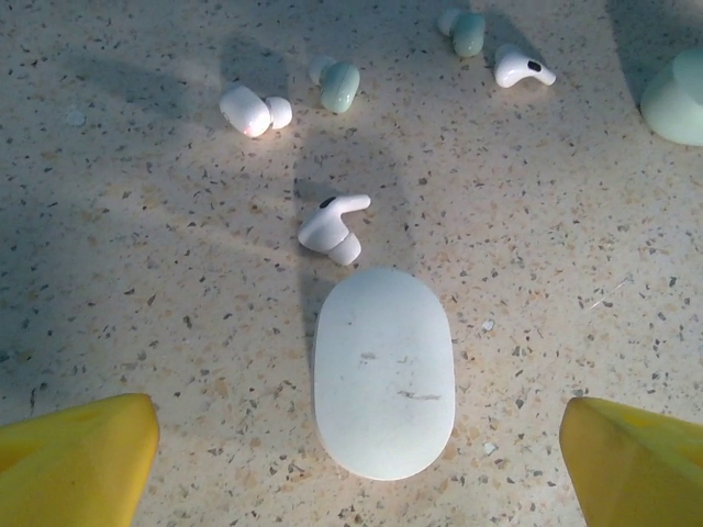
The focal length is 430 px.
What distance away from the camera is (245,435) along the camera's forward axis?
13.1 cm

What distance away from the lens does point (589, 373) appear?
0.154 m

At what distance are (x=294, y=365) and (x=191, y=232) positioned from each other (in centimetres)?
6.0

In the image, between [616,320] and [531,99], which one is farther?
[531,99]

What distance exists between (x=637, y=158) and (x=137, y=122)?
0.220 m

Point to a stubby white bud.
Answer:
[255, 110]

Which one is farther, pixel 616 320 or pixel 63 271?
pixel 616 320

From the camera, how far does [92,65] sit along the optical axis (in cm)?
17.4

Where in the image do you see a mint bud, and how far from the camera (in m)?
(339, 85), 0.171 m

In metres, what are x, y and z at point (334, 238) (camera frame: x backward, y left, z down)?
(-0.146, 0.006, -0.008)

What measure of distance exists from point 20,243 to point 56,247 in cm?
1.2

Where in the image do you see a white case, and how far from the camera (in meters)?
(385, 373), 0.117 meters

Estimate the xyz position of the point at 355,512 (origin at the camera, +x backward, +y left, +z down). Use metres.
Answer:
(-0.127, -0.001, 0.075)

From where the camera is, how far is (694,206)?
19.1 centimetres

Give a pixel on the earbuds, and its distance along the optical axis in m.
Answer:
(333, 225), 0.146 m

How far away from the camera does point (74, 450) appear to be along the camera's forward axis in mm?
69

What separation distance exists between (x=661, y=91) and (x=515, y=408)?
16.4 cm

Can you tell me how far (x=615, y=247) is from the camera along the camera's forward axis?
0.579ft

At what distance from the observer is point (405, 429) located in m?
0.113

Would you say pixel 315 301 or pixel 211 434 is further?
pixel 315 301

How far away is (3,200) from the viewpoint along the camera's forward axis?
0.147m
